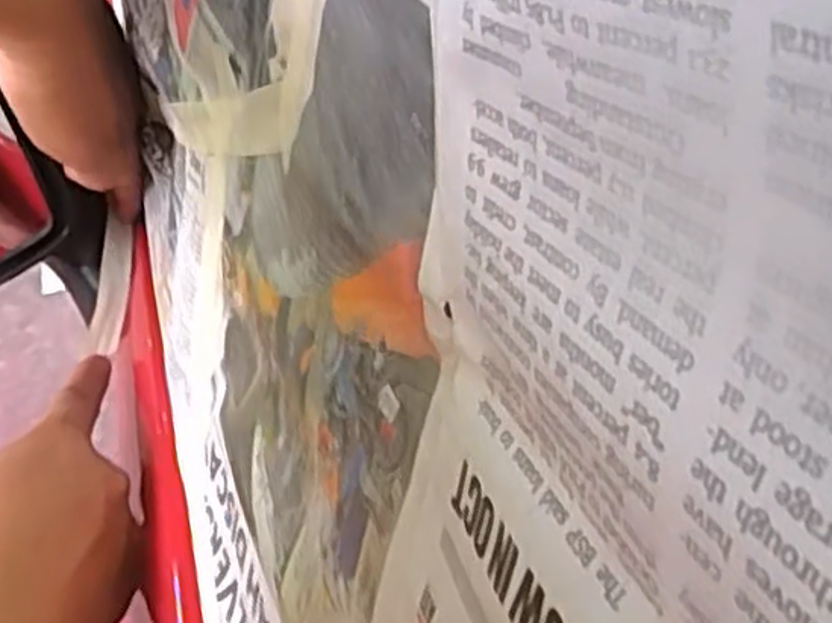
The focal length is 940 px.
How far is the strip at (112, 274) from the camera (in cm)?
53.2
